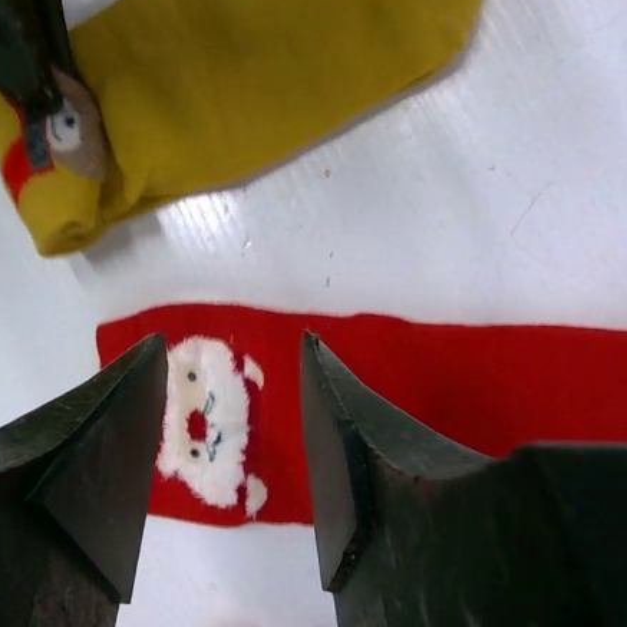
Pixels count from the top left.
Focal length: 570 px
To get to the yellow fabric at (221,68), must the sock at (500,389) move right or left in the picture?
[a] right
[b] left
b
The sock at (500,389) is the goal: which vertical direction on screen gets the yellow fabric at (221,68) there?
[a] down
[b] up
a
